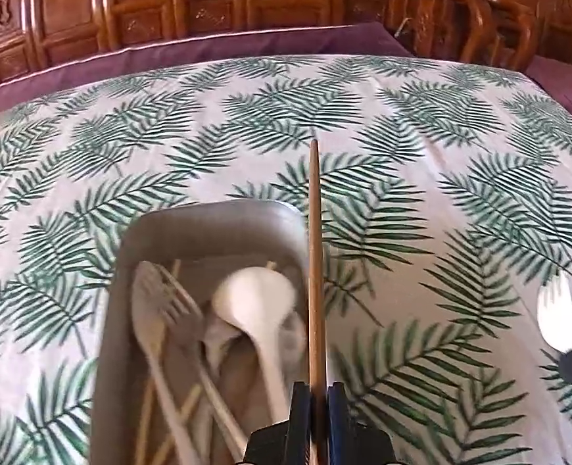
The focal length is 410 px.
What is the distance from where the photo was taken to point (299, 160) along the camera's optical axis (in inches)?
15.96

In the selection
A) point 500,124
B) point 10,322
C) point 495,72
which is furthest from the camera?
point 495,72

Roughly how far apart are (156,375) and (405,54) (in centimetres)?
100.1

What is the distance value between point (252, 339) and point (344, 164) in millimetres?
225

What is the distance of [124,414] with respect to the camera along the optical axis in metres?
0.20

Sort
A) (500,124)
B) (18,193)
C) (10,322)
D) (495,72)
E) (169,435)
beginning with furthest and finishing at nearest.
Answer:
(495,72), (500,124), (18,193), (10,322), (169,435)

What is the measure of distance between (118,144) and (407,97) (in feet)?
1.25

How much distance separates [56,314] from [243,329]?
0.513 ft

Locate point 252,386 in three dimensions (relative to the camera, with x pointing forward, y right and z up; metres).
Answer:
(0.230, -0.021, -0.092)

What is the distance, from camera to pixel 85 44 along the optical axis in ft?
3.60

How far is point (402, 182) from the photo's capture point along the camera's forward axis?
14.93 inches

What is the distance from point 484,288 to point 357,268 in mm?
102

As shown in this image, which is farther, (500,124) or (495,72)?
(495,72)

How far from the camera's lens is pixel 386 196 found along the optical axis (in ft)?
1.17

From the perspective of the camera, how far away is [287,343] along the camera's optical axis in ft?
0.78

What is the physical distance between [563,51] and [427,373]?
5.233 feet

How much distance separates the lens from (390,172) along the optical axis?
0.39 meters

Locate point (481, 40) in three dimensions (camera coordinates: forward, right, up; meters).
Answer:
(0.707, 0.390, 0.418)

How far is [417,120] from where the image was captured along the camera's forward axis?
0.48 meters

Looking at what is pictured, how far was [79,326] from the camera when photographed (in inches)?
10.43

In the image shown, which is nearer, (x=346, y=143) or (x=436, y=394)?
(x=436, y=394)

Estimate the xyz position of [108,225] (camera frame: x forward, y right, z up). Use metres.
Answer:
(0.339, -0.159, 0.011)

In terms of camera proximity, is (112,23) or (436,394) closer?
(436,394)
